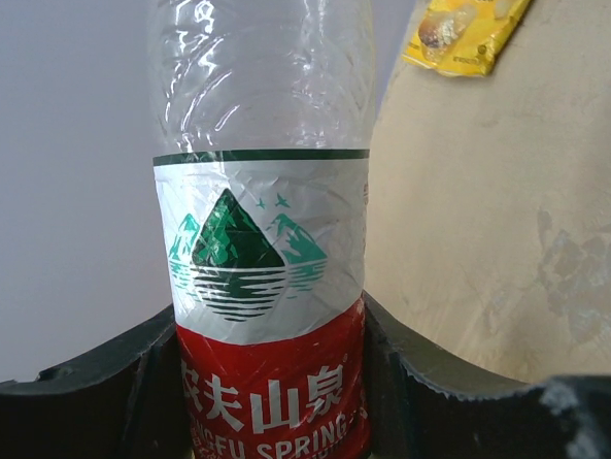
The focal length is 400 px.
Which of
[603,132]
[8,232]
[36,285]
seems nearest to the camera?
[603,132]

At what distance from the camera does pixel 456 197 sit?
1.488ft

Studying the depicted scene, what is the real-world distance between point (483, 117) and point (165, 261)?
49.3cm

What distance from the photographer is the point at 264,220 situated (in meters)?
0.082

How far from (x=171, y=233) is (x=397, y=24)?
27.20 inches

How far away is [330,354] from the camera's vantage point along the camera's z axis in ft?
0.291

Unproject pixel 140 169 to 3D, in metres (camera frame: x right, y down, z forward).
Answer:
(-0.243, -0.088, 0.590)

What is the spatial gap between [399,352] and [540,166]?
0.352 meters

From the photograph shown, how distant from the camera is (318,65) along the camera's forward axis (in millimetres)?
83

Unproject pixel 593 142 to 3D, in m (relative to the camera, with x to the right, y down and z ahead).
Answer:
(0.236, -0.071, 0.325)

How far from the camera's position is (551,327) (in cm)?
31.9

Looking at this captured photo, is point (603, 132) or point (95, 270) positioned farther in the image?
point (95, 270)

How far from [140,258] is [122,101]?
9.15 inches

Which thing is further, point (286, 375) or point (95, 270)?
point (95, 270)

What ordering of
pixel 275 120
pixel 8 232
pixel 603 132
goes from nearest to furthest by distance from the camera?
pixel 275 120, pixel 603 132, pixel 8 232

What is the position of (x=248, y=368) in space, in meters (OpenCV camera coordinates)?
(-0.012, 0.030, 0.086)

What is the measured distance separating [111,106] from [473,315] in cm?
53.2

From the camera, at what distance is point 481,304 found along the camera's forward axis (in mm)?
387

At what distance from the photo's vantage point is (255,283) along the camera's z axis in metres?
0.083

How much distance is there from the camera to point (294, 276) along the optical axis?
0.085 meters

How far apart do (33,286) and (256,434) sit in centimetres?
62.3

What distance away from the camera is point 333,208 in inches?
3.44

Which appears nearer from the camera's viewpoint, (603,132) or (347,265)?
(347,265)
